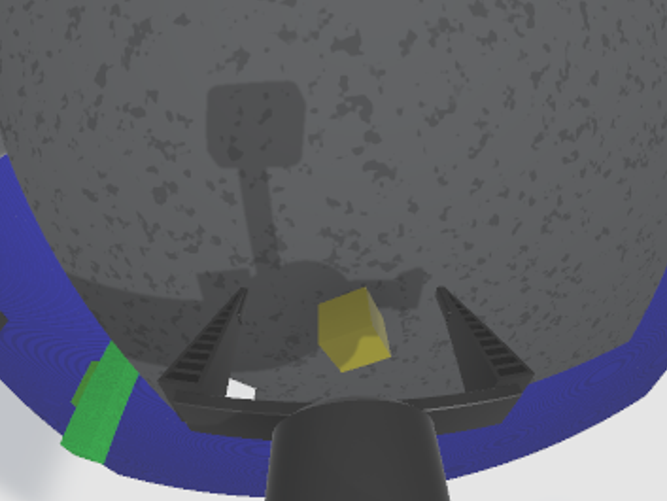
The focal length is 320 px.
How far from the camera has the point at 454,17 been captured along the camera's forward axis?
0.395ft

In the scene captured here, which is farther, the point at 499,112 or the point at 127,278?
the point at 127,278

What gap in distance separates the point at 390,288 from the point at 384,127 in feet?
0.34

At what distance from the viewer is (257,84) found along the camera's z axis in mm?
138

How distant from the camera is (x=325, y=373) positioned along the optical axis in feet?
0.86

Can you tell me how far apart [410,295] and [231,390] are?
175 millimetres

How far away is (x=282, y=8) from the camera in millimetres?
118

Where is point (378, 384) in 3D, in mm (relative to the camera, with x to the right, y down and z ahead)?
(42, 123, 275)

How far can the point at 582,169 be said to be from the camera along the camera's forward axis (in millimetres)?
166

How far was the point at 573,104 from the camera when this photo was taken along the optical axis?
0.14 metres

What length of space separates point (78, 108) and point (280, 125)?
125 millimetres

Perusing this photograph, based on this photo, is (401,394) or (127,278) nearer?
(127,278)

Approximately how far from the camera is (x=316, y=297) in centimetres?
21.3

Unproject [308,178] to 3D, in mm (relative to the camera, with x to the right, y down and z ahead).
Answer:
(-13, -38, 167)

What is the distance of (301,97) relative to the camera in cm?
14.3

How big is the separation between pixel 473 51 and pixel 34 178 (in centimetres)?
28.6
